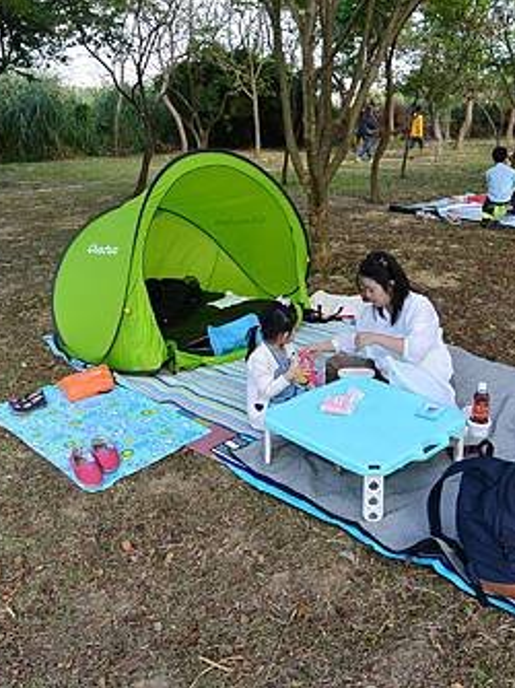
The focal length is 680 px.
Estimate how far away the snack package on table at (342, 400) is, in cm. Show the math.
Edge pixels: (320, 408), (364, 394)
True size parallel to the image plane ≈ 23.0 cm
Apparent size = √((364 − 320)² + (408 − 394)²) = 46 px
Distance from the camera = focal length × true size / apparent size = 680 × 23.0 / 46 = 340.0 cm
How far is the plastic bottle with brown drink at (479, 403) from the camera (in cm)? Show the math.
Edge pixels: (483, 382), (479, 424)
True size parallel to the image plane ≈ 22.3 cm
Apparent size = √((483 − 479)² + (424 − 382)²) = 42 px
Distance from the camera = focal length × true size / apparent size = 680 × 22.3 / 42 = 361.0 cm
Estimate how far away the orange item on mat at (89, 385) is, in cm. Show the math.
Edge pixels: (60, 390), (113, 374)
True size parallel to the image plane ≈ 34.9 cm
Apparent size = √((113 − 60)² + (390 − 374)²) = 55 px
Distance from the camera = focal length × true size / apparent size = 680 × 34.9 / 55 = 431.5 cm
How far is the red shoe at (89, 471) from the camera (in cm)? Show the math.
Edge pixels: (77, 449), (95, 488)
True size parallel to the image plane ≈ 21.2 cm
Apparent size = √((95 − 77)² + (488 − 449)²) = 43 px
Distance from the camera = focal length × true size / apparent size = 680 × 21.2 / 43 = 335.3 cm
